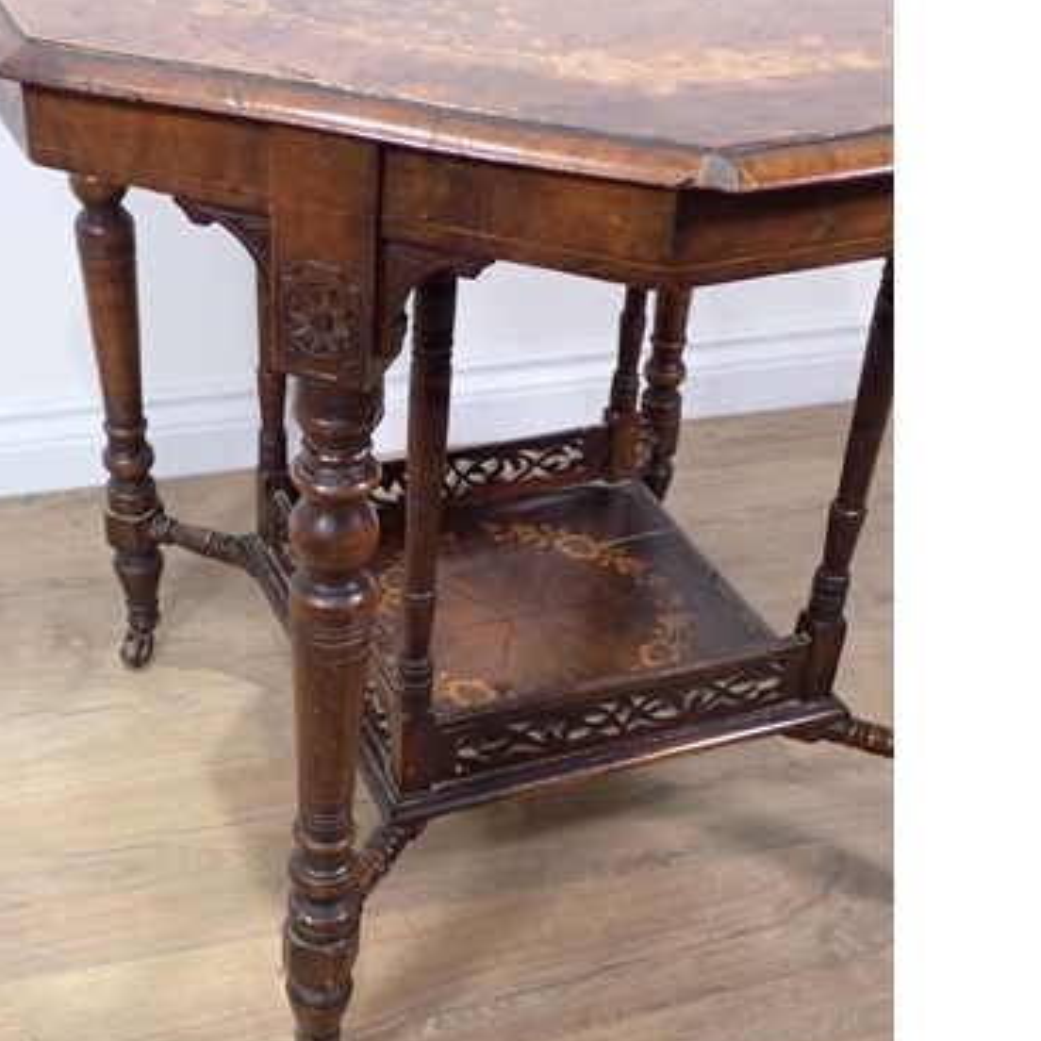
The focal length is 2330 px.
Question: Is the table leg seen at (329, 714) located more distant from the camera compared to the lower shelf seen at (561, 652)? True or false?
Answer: False

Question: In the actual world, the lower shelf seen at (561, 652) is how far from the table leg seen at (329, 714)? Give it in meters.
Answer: 0.438 meters

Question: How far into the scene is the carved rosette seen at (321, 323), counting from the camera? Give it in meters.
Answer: 1.512 meters

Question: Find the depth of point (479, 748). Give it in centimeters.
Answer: 196.4 centimeters

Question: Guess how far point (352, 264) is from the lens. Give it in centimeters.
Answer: 148.4 centimeters

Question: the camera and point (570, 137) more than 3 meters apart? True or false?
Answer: False

